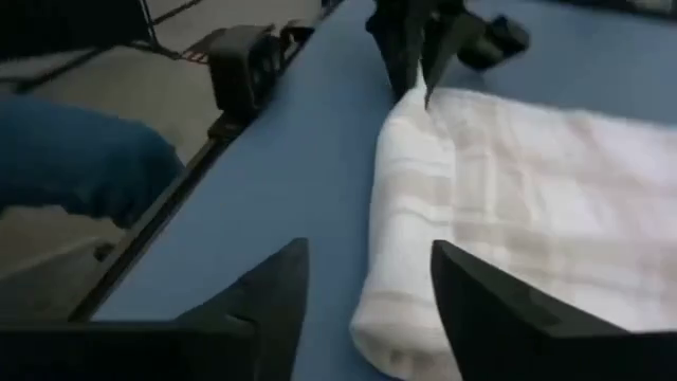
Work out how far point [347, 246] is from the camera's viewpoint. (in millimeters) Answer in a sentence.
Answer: Seen from the camera, point [347, 246] lies at a depth of 184 millimeters.
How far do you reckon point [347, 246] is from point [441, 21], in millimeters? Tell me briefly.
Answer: Straight-line distance, point [347, 246] to point [441, 21]: 205 millimeters.
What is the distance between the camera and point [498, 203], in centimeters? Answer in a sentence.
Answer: Measured from the camera, point [498, 203] is 21.2 centimeters away.
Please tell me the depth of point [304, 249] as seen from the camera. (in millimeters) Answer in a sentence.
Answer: The z-distance from the camera to point [304, 249] is 97 millimeters.
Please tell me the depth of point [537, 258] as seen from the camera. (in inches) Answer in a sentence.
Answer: Point [537, 258] sits 7.3 inches from the camera.
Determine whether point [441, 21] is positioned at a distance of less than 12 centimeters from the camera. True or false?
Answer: false
